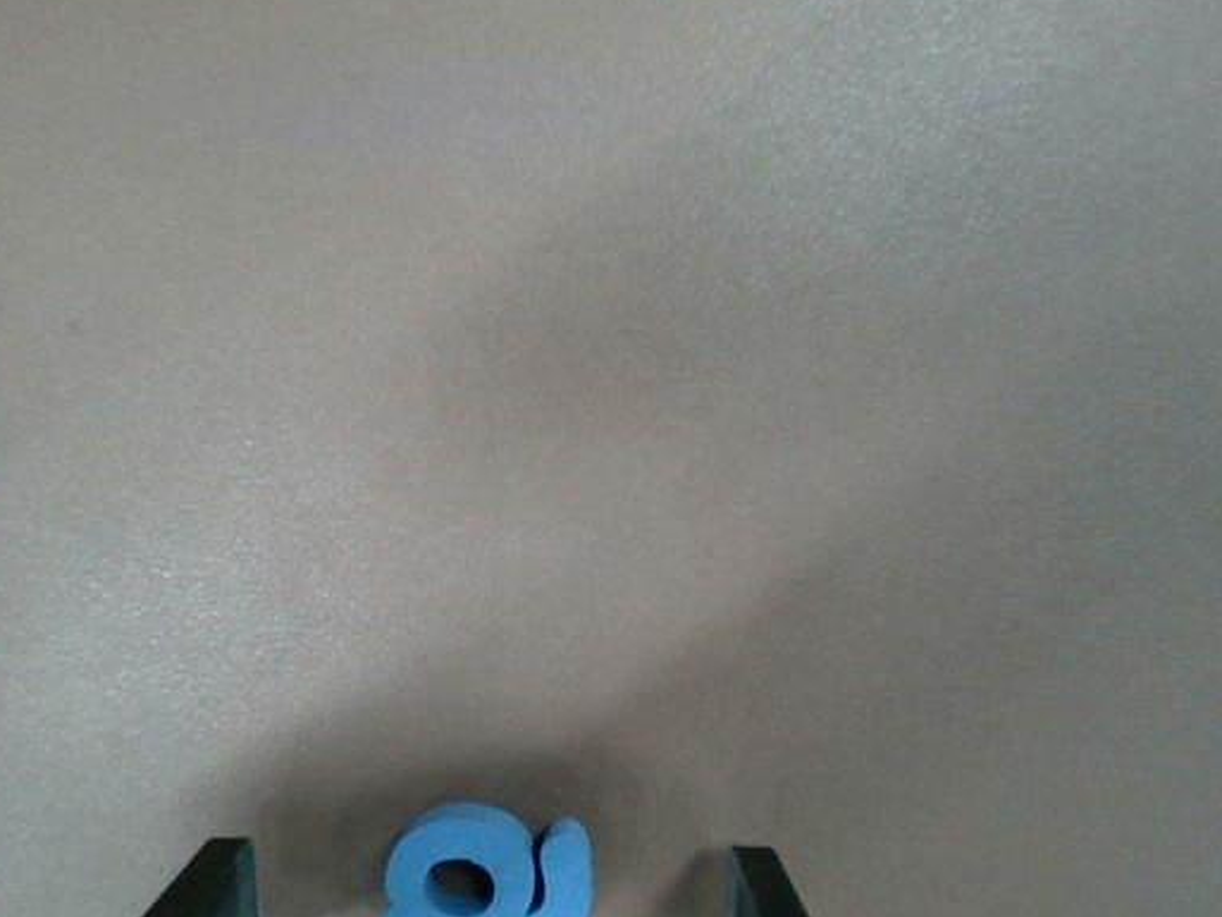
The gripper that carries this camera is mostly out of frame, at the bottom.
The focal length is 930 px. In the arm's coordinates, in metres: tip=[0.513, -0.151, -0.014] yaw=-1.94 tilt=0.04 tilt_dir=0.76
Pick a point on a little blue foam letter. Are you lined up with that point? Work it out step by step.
Little blue foam letter: at (488, 884)
Going straight down, the gripper lands at: (491, 900)
Error right in the picture ≈ 0.001 m
Error up in the picture ≈ 0.007 m
Picture right, in the arm's axes = (cos(yaw), sin(yaw)) = (cos(-1.94), sin(-1.94)) = (-0.361, -0.933)
Picture up, in the arm's axes = (-sin(yaw), cos(yaw)) = (0.933, -0.361)
Move = error right × picture right + error up × picture up = 0.001 × (-0.361, -0.933) + 0.007 × (0.933, -0.361) = (0.006, -0.003) m
Goal = tip + move = (0.513, -0.151) + (0.006, -0.003) = (0.519, -0.154) m
Distance to move = √(0.006² + (-0.003)²) = 0.007 m
Lined up (within 0.02 m)? 0.007 < 0.02, so yes
